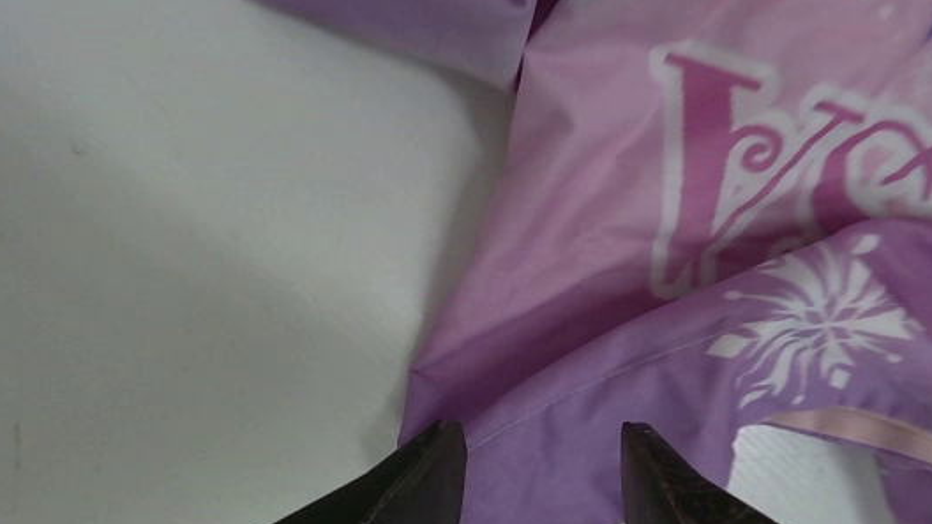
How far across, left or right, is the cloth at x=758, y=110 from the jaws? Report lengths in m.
Right 0.060 meters
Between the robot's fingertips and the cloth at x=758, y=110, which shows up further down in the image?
The robot's fingertips
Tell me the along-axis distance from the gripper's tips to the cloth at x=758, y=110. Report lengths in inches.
3.6 inches
